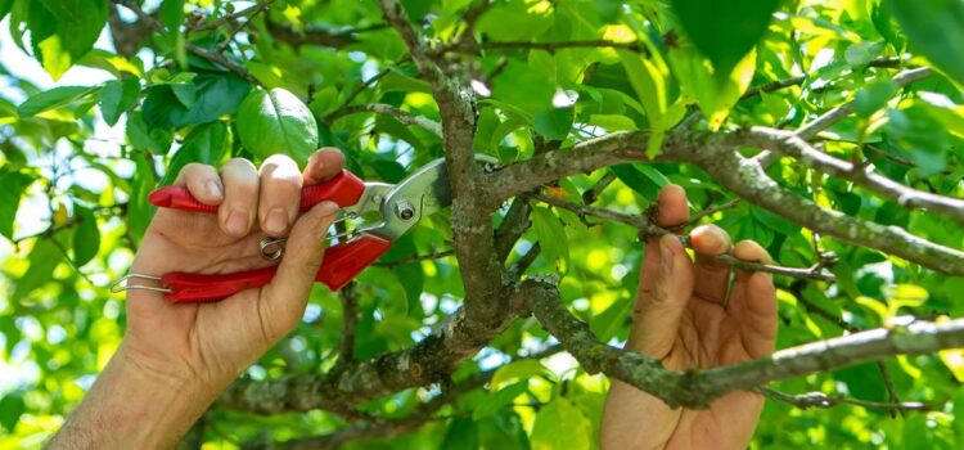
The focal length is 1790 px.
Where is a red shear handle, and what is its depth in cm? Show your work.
Position in the image: (235, 283)
Edge pixels: (166, 293), (387, 250)
Size in pixels = sqrt((387 - 166)**2 + (293 - 250)**2) = 225 px
Actual size ~ 12.7 cm
Depth = focal length * actual size / size in pixels = 1790 * 12.7 / 225 = 101.0 cm
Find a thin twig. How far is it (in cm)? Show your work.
Position in the image: (660, 230)
Edge pixels: (528, 194), (832, 282)
Size in pixels = sqrt((832 - 528)**2 + (282 - 194)**2) = 316 px
Actual size ~ 15.7 cm
Depth = focal length * actual size / size in pixels = 1790 * 15.7 / 316 = 88.9 cm
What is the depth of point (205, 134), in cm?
103.2
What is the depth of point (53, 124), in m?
1.182
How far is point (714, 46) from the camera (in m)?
0.634
